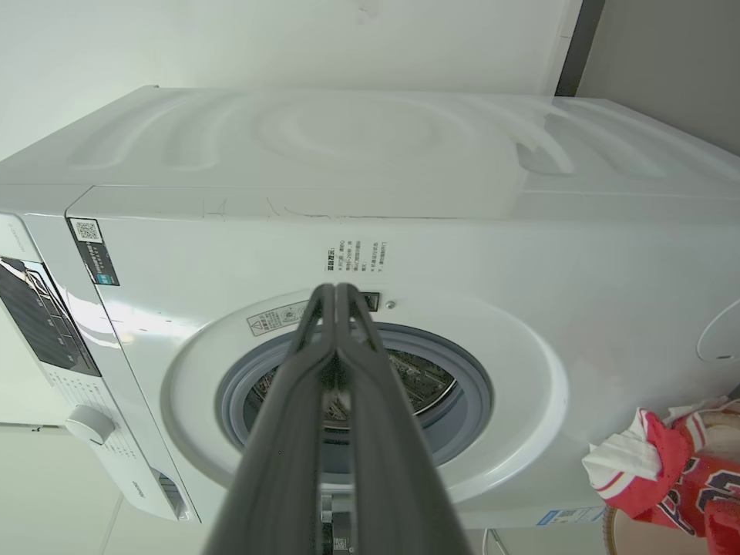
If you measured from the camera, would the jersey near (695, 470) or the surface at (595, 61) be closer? That would be the jersey near (695, 470).
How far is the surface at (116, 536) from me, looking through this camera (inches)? The surface at (116, 536) sits about 43 inches away.
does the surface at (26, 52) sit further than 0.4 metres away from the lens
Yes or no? yes
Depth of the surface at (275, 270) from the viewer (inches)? Its depth is about 12 inches.
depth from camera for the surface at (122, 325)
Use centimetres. Somewhere near 34 centimetres.
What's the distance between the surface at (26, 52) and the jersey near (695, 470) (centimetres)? About 126 centimetres.
